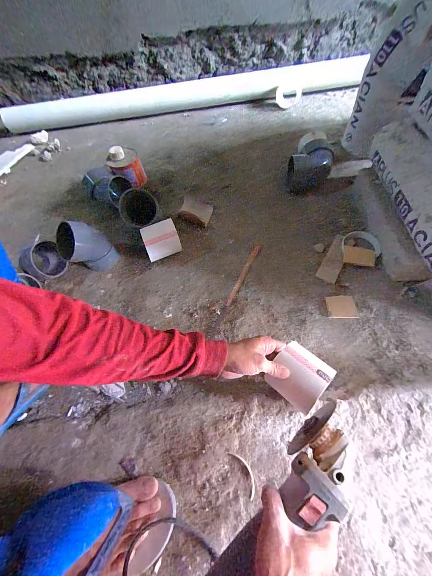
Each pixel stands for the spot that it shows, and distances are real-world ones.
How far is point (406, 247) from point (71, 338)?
0.679 m

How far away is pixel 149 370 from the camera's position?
350mm

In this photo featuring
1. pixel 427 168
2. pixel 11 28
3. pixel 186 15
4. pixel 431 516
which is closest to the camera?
pixel 431 516

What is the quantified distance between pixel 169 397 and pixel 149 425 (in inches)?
2.30

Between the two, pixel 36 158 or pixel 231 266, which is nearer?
pixel 231 266

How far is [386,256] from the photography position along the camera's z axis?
0.599 m

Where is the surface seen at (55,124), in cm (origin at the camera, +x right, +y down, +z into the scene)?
(-76.1, -77.5, 118.0)

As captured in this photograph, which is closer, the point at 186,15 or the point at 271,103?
the point at 186,15

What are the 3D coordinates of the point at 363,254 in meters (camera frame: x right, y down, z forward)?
(0.368, -0.083, 0.620)

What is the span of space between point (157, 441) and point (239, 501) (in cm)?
16.3

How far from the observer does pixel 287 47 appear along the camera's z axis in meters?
1.177

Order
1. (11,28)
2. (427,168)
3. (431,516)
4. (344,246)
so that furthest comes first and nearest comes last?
(11,28), (344,246), (427,168), (431,516)

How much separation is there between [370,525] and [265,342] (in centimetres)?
30.3

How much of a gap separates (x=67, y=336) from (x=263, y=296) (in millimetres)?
426

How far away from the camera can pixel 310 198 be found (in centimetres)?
75.8

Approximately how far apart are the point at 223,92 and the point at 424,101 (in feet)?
2.518

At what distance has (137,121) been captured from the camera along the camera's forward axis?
113.4cm

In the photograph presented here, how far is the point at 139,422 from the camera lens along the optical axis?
0.459 metres

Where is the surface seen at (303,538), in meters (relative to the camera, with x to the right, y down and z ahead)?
(0.096, 0.272, 0.270)

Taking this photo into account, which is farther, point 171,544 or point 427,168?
point 427,168

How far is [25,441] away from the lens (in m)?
0.467

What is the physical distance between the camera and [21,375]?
288 mm

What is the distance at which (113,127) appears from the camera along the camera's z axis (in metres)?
1.171
